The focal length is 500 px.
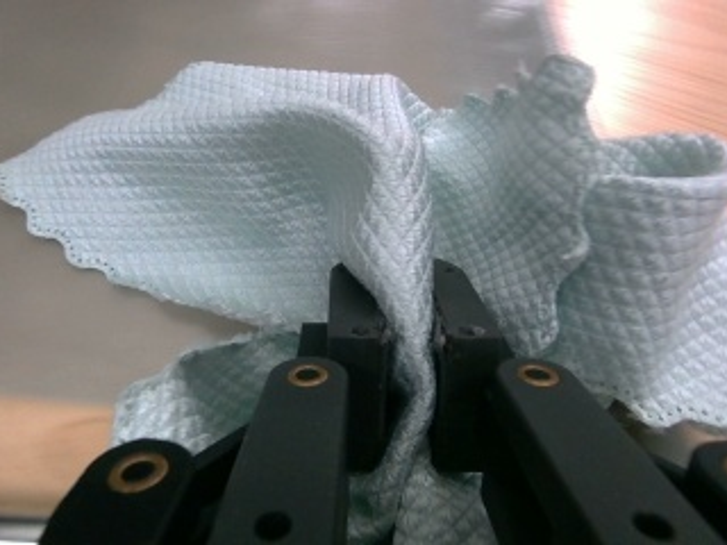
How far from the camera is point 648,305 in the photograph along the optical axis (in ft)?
0.27

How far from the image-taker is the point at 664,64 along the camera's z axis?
18.3 cm

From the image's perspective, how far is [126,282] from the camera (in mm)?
93

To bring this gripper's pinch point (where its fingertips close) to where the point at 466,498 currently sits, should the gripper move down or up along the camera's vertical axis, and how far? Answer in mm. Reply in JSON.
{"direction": "down", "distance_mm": 28}

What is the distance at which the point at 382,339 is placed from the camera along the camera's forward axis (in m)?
0.08

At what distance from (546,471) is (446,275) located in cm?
4.4

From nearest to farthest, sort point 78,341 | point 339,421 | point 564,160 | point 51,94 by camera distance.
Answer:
1. point 339,421
2. point 564,160
3. point 78,341
4. point 51,94

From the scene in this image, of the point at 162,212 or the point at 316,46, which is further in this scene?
the point at 316,46

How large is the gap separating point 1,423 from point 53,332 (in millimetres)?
20

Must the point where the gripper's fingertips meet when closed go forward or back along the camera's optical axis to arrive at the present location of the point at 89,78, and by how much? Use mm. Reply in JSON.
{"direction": "forward", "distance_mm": 34}

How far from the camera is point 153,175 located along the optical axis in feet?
0.32

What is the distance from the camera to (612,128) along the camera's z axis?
16.0 cm

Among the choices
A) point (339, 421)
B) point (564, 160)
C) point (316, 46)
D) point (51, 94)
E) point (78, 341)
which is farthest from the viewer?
point (316, 46)

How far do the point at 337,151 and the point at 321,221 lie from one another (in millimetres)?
14

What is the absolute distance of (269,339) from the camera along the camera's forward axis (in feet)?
0.30

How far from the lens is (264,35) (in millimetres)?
165

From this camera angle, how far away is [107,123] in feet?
0.33

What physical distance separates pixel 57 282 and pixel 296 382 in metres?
0.07

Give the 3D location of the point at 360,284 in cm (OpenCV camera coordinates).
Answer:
(-0.1, 0.2, 8.9)

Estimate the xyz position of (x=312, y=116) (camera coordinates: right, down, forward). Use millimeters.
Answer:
(-9, -28, 89)

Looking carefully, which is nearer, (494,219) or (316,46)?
(494,219)

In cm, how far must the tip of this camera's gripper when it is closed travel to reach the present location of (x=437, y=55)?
10.1

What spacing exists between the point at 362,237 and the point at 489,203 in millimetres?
28

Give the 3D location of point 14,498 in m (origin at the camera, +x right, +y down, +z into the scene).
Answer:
(-0.064, 0.042, 0.089)

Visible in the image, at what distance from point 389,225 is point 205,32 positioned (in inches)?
4.79

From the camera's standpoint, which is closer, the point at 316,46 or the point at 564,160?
the point at 564,160

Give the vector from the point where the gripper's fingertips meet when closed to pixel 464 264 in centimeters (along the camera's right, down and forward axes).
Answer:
(1.4, -0.8, -1.3)
